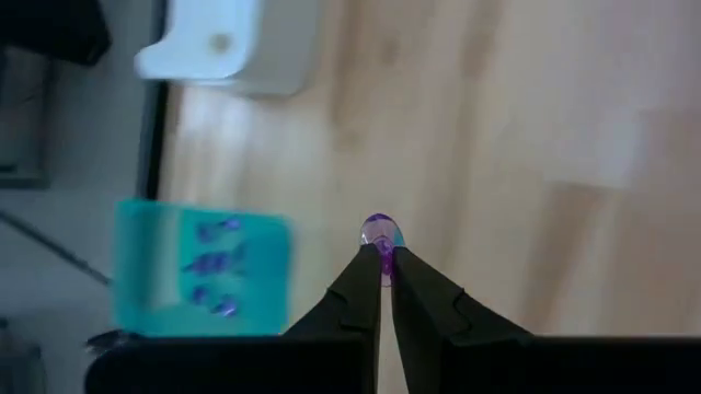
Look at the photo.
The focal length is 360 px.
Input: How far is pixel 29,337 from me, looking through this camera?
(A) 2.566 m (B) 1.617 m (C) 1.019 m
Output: (A) 2.566 m
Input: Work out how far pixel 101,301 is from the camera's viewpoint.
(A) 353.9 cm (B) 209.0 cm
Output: (B) 209.0 cm
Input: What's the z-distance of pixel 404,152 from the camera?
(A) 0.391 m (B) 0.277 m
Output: (B) 0.277 m
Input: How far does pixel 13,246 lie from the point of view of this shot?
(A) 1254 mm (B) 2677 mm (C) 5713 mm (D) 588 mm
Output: (B) 2677 mm
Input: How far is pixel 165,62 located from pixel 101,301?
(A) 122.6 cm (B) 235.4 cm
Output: (B) 235.4 cm
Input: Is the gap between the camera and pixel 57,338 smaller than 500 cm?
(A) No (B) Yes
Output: (B) Yes
